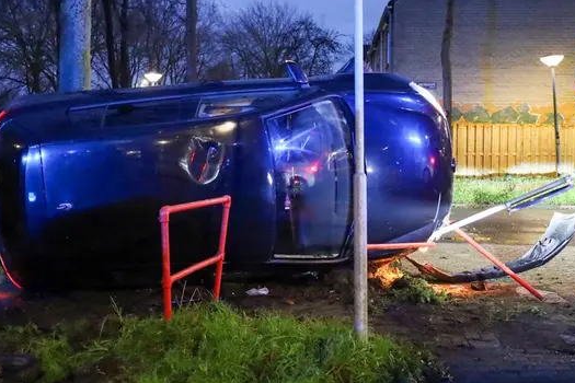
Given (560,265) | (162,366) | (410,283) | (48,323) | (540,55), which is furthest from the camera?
(540,55)

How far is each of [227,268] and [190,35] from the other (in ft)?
48.8

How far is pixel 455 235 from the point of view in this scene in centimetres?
1175

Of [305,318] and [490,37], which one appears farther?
[490,37]

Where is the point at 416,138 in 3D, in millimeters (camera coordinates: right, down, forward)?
(1179, -485, 6918)

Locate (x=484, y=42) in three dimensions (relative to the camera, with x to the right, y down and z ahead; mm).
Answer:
(7014, -5319, 26970)

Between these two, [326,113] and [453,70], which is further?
[453,70]

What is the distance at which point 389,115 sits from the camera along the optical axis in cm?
689

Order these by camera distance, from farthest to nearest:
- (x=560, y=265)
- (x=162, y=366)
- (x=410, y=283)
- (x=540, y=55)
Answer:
1. (x=540, y=55)
2. (x=560, y=265)
3. (x=410, y=283)
4. (x=162, y=366)

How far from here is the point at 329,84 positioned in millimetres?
7143

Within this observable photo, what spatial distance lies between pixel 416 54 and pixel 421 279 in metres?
20.9

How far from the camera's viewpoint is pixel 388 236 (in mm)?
7010

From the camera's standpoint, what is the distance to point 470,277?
786cm

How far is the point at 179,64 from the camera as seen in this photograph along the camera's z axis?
1976 inches

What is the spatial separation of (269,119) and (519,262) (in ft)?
10.3

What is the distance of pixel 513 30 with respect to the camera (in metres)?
26.9

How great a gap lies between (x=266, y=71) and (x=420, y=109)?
42867 mm

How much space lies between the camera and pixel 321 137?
22.1 feet

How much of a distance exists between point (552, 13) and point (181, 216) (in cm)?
2373

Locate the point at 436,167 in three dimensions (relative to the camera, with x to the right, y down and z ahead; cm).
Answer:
(138, -22, 701)

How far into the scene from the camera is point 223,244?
630 centimetres

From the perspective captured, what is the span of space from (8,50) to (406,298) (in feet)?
129

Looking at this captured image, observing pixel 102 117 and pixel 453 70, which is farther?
pixel 453 70
